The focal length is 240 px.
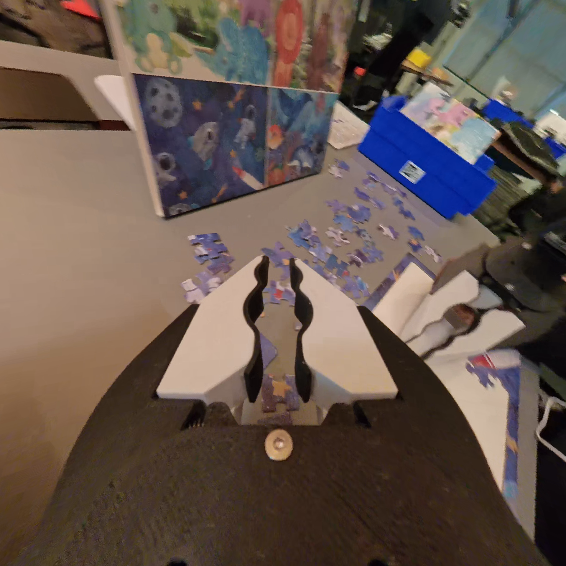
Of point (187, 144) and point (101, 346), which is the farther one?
point (187, 144)

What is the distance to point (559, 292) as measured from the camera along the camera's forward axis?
0.210m

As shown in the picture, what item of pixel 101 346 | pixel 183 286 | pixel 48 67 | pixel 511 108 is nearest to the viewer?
pixel 101 346

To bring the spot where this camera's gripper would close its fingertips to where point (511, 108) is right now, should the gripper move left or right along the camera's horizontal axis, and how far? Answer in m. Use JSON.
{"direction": "right", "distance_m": 1.668}

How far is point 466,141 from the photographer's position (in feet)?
1.916

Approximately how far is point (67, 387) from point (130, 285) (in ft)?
0.257

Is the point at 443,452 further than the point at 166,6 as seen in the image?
No

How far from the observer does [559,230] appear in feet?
0.618

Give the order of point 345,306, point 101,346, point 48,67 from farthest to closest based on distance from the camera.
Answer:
1. point 48,67
2. point 101,346
3. point 345,306

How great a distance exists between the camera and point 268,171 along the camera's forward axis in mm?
320

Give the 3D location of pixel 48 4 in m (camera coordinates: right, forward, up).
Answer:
(-1.698, 1.722, 2.019)

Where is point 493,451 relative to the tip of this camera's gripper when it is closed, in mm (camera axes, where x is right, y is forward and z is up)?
(211, 85, -183)

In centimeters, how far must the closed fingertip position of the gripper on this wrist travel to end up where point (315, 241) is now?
17.0

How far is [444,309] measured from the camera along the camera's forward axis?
0.235 metres

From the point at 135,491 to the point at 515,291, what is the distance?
0.300m

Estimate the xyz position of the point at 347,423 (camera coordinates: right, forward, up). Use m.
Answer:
(0.016, 0.057, -0.034)

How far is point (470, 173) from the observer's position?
0.464 metres

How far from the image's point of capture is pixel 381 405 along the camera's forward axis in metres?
0.062

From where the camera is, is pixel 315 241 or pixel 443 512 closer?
pixel 443 512

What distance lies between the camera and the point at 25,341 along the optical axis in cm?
14.9

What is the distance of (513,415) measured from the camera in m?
0.275

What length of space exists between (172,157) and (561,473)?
49.9cm

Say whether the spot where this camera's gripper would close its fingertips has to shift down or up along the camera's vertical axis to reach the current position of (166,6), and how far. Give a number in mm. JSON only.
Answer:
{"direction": "up", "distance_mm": 178}

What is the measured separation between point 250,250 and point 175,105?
140mm

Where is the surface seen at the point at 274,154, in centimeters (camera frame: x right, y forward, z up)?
(-1.1, 31.4, 17.0)

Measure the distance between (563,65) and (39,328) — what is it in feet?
23.054

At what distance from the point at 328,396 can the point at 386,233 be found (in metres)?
0.383
